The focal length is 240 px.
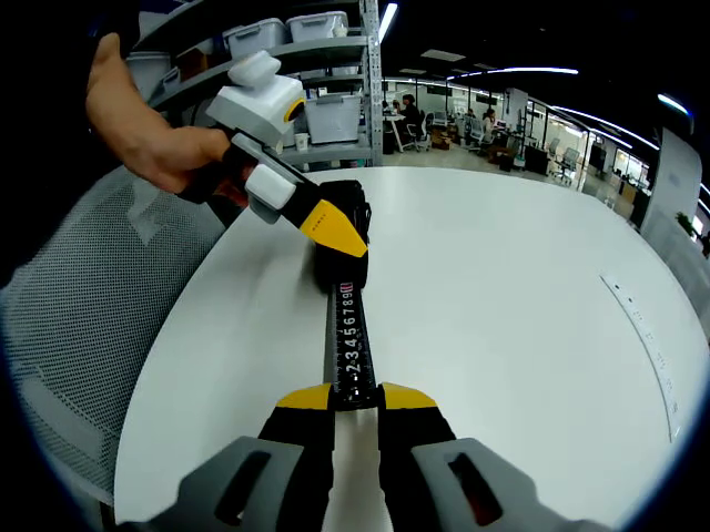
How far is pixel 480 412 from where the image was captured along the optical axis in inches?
4.80

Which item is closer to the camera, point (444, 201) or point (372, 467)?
point (372, 467)

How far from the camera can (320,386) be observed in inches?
3.80

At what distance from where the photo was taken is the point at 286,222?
1.116 ft

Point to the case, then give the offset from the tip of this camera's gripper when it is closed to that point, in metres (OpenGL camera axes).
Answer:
(338, 268), offset (-0.021, 0.066, -0.068)

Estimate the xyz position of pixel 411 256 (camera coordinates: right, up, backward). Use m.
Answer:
(0.057, 0.019, -0.257)

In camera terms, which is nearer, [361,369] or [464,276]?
[361,369]

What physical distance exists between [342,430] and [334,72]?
2.364 m

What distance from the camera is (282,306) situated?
8.17 inches

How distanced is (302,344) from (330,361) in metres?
0.028

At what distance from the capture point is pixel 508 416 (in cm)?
11.5

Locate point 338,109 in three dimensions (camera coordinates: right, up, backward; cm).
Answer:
(-10.2, 81.5, -95.1)

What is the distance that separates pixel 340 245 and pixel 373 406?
11.8 centimetres

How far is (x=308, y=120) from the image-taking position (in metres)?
0.988

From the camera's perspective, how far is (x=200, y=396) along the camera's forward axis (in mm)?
133

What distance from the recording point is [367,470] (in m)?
0.101

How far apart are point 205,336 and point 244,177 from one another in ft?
0.478

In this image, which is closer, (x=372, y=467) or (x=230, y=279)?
(x=372, y=467)
